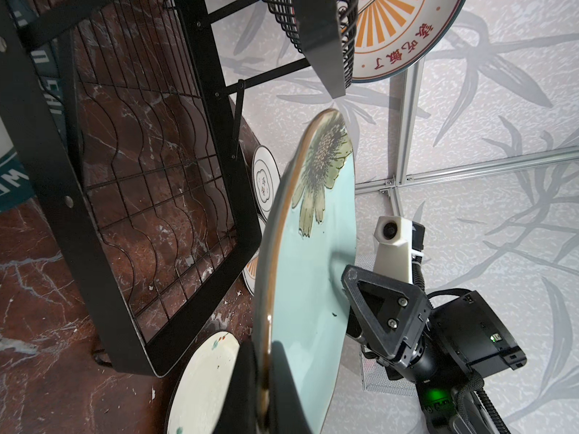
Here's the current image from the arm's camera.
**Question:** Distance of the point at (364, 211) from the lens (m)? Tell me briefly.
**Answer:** Somewhere near 0.95 m.

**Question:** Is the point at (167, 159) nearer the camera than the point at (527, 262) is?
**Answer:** Yes.

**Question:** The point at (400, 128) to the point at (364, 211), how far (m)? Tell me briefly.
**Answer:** Roughly 0.34 m.

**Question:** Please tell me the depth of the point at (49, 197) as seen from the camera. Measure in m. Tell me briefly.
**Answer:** Roughly 0.16 m.

